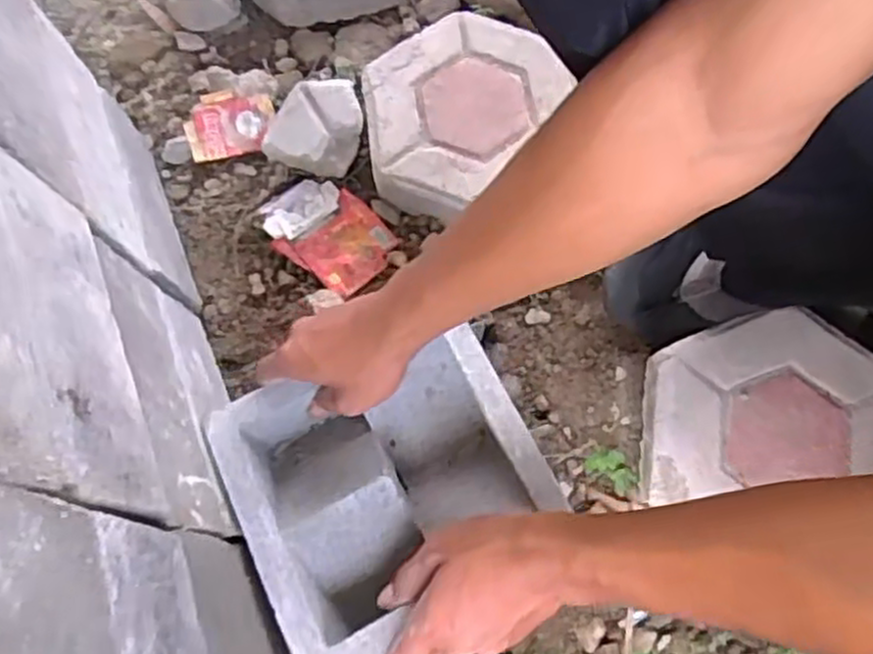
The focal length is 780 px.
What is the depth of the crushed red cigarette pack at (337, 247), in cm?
70.6
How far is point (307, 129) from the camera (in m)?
0.686
